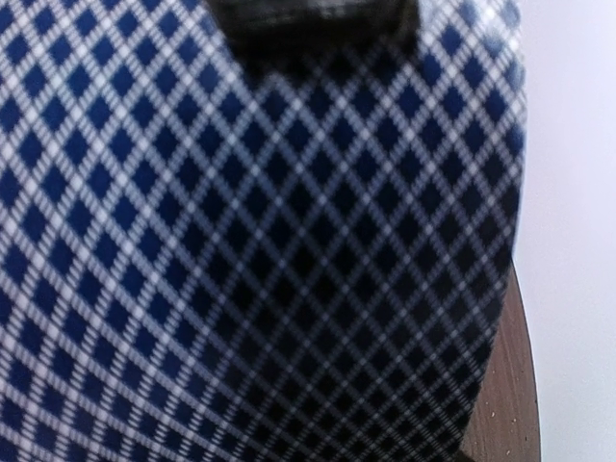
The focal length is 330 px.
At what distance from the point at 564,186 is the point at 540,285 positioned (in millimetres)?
171

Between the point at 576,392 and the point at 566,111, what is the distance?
1.577 ft

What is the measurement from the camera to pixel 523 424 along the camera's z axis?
1.382 feet

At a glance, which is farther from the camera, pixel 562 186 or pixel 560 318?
pixel 560 318

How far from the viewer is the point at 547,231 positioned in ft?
1.427

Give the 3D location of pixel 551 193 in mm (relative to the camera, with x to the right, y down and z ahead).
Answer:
(376, -54, 420)

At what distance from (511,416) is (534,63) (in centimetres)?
57.2

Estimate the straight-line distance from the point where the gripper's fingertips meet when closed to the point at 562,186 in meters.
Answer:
0.508

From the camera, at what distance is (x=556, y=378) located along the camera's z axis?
434 millimetres

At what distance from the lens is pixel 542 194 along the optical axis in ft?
1.419

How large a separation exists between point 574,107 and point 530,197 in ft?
0.542

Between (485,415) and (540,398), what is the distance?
212mm

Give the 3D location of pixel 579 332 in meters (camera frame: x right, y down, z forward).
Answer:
(0.445, 0.174, 0.398)

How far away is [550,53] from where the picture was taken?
36.1 cm

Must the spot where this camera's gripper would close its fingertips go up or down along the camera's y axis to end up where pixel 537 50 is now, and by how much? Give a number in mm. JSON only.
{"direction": "up", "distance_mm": 334}

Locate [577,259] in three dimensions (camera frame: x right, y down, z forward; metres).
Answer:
(0.417, 0.049, 0.397)

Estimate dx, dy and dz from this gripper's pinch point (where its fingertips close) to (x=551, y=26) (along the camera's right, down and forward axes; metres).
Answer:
(0.368, -0.366, 0.250)

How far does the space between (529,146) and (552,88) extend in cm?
10.5

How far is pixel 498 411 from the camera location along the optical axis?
0.388 meters

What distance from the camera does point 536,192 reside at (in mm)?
440

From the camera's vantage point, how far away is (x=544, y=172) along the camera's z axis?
423 mm

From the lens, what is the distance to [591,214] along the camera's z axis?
36.8 centimetres

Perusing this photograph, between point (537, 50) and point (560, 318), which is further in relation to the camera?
point (560, 318)
